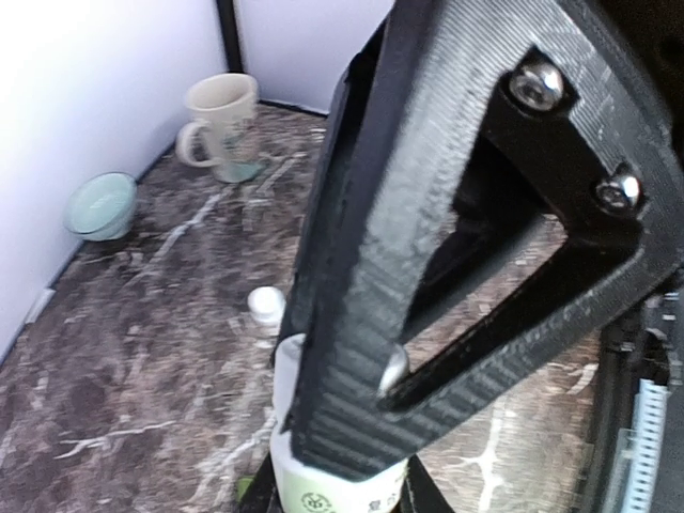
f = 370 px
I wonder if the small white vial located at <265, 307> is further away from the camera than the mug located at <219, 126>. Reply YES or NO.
NO
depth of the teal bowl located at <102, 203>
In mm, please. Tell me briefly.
463 millimeters.
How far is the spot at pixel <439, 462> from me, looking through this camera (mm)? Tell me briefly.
It's 315 millimeters away.
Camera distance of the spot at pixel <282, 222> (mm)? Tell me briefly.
478 millimeters from the camera.
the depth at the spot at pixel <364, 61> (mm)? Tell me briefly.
That's 81 millimeters.
